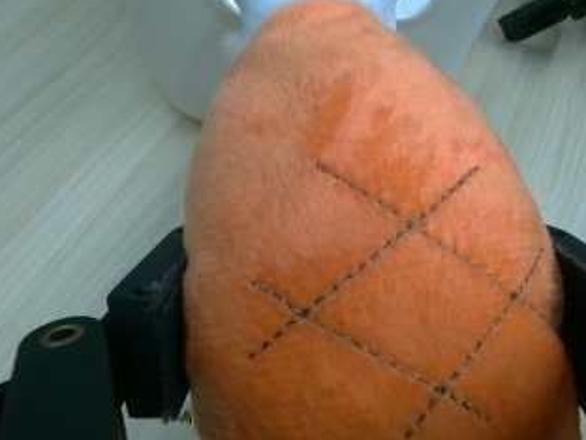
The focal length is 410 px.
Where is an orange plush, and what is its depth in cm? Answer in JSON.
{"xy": [374, 282], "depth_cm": 6.4}
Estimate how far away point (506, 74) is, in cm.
28.9
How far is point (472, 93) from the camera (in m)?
0.279
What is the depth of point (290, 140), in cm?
6.9
